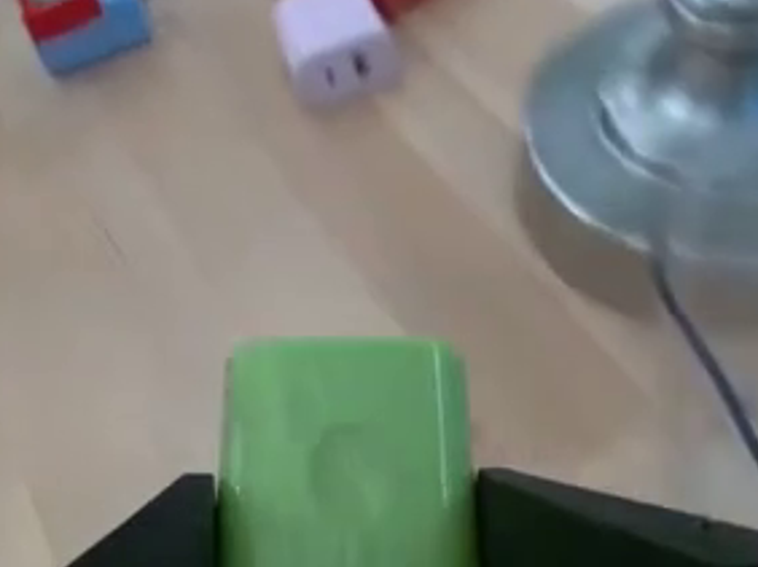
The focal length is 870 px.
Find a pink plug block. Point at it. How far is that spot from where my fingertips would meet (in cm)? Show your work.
Where the fingertips would meet: at (358, 515), depth ≈ 10.9 cm
Pink plug block: at (340, 47), depth ≈ 34.4 cm
Forward = object depth - fingertip depth = 34.4 - 10.9 = 23.5 cm
Right of the fingertips ≈ 1.6 cm
Down from the fingertips ≈ -14.5 cm
Total distance = √(forward² + right² + down²) = √(23.5² + 1.6² + (-14.5)²) = 27.7 cm
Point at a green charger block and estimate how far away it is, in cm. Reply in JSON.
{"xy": [345, 471], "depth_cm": 10.3}
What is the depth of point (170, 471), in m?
0.29
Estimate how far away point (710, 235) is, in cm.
25.0
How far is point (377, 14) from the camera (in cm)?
37.7
